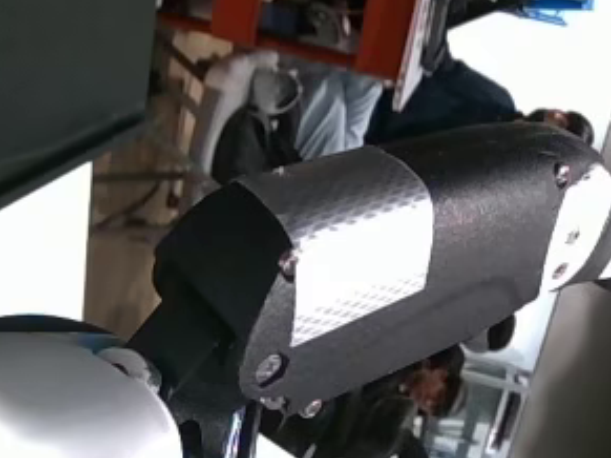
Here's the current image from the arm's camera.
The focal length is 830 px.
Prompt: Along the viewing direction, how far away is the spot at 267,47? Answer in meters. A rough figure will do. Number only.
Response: 1.6

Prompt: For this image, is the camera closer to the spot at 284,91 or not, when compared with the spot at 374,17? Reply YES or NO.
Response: NO.

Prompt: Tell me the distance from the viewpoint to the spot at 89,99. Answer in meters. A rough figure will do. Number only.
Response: 0.4

